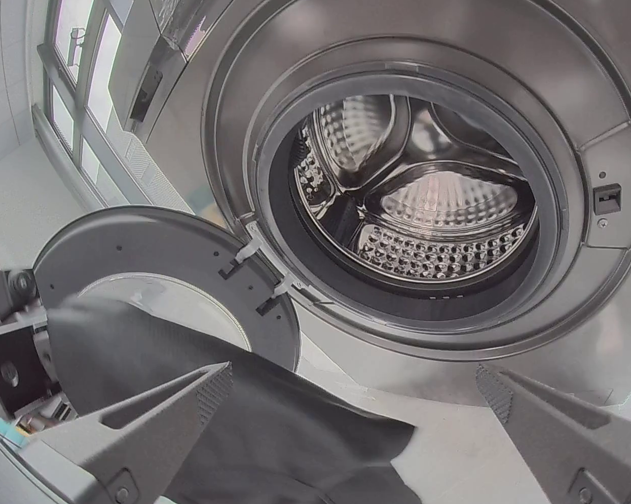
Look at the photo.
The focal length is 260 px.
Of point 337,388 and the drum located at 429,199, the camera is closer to the drum located at 429,199.
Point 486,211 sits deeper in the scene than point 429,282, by 0.090 meters.
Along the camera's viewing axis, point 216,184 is 0.339 meters out.
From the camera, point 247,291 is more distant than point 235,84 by 0.157 meters.
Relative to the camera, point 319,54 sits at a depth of 0.167 meters.
